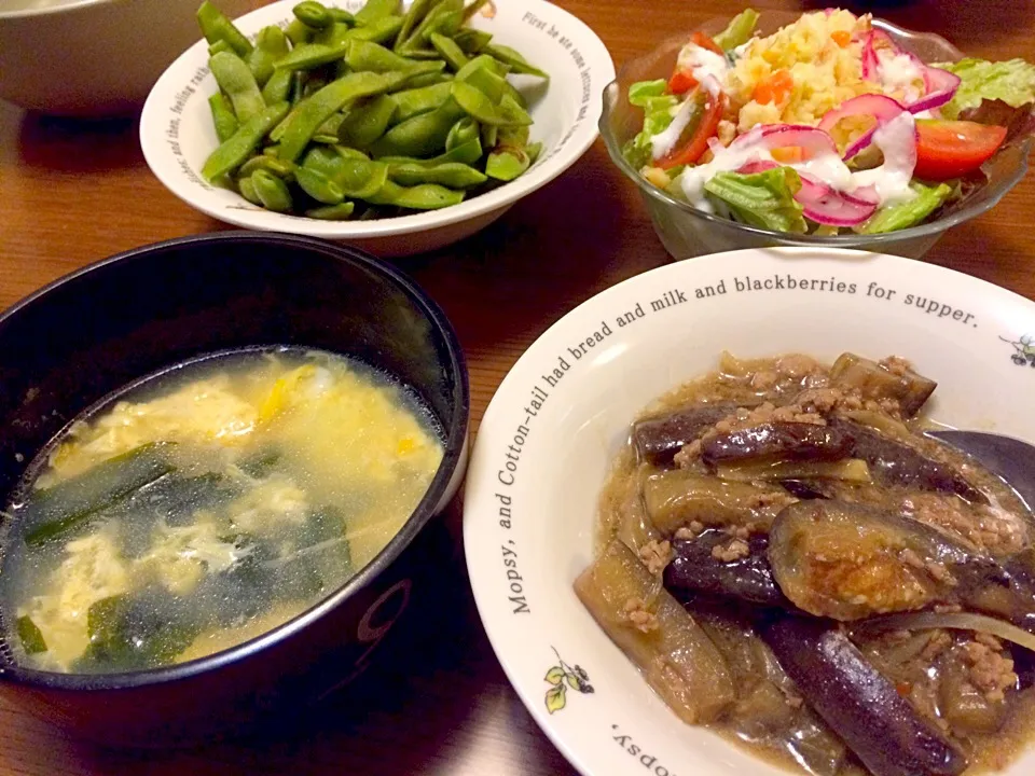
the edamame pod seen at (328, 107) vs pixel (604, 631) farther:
the edamame pod seen at (328, 107)
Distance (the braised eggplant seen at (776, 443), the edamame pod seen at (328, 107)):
0.200 metres
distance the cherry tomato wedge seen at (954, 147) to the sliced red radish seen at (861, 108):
0.034 metres
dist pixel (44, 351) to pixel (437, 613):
0.133 metres
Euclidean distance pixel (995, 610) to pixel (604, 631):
0.102 metres
